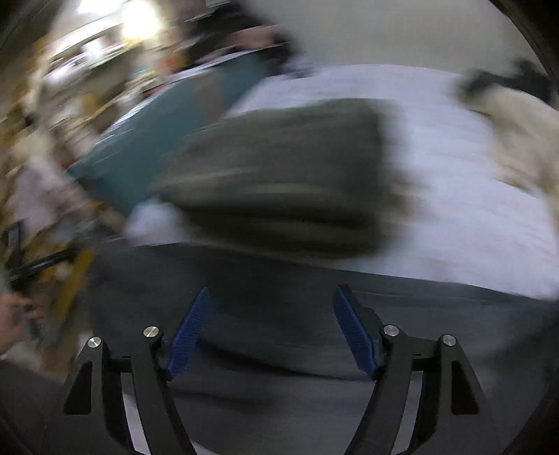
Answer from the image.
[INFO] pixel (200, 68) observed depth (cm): 50
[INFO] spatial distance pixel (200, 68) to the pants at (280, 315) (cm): 70
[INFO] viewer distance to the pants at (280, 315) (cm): 24
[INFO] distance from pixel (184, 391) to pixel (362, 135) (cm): 34
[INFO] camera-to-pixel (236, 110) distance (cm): 66
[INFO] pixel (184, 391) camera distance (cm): 20
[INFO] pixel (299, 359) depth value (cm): 20
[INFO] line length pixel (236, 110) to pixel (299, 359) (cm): 74
